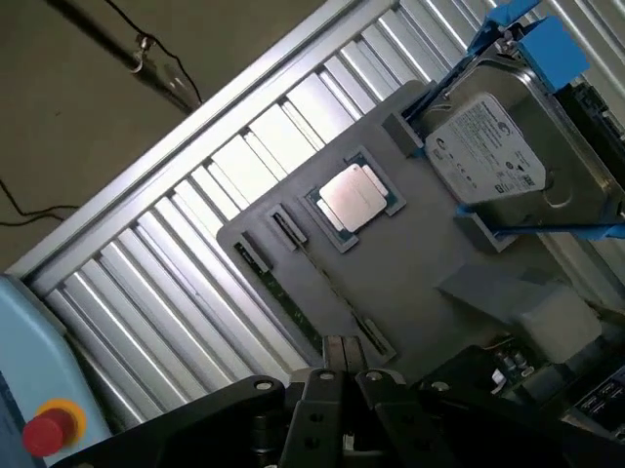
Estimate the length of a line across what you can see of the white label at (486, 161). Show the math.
Physical size ≈ 5.9 cm
Opposite edges: (453, 116), (511, 195)
Size in pixels = √((511 − 453)² + (195 − 116)²) = 98 px
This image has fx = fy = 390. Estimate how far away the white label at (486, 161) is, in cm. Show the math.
Distance from the camera = focal length × physical size / size in pixels = 390 × 5.9 / 98 = 23.5 cm
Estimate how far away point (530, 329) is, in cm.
17.4
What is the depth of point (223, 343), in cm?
32.3
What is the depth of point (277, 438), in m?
0.101
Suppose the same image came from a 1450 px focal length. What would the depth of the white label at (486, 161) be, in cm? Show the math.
Distance from the camera = focal length × physical size / size in pixels = 1450 × 5.9 / 98 = 87.3 cm
